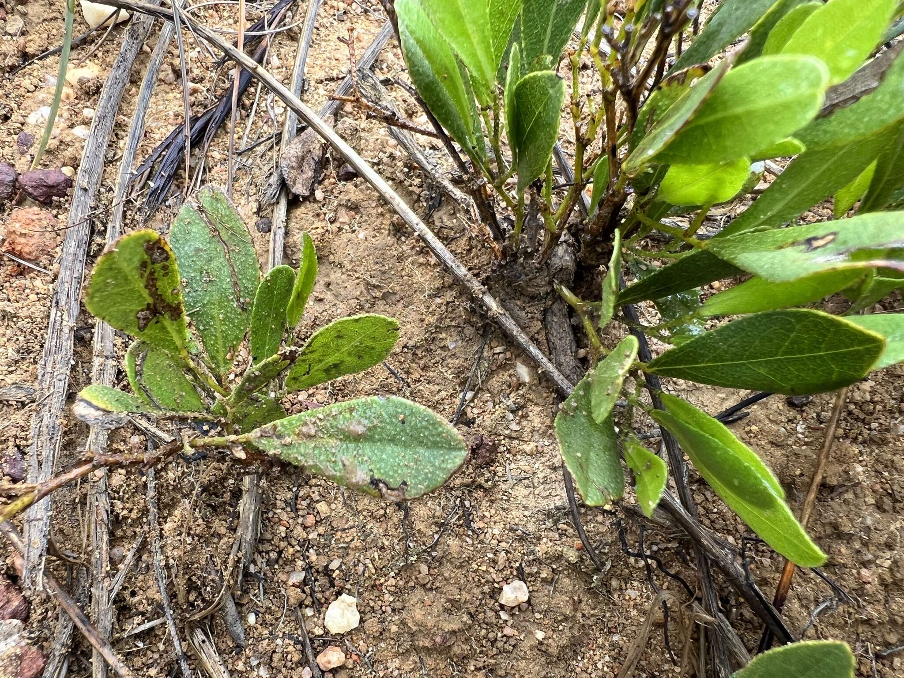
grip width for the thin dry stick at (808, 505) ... 0.2 cm
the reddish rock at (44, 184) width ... 0.8 cm
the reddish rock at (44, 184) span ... 1.4 cm
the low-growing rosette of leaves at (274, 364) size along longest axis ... 8.1 cm
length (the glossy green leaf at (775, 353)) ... 4.0 cm
